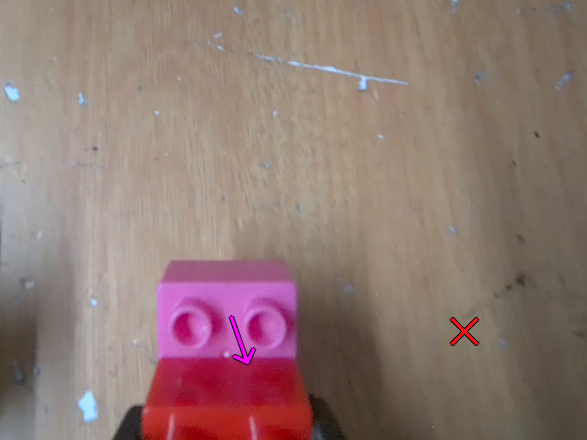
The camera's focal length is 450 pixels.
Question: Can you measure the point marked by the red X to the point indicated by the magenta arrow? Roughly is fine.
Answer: The distance is about 9 centimetres.

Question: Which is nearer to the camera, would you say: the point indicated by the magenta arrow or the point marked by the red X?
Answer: I'd say the point indicated by the magenta arrow.

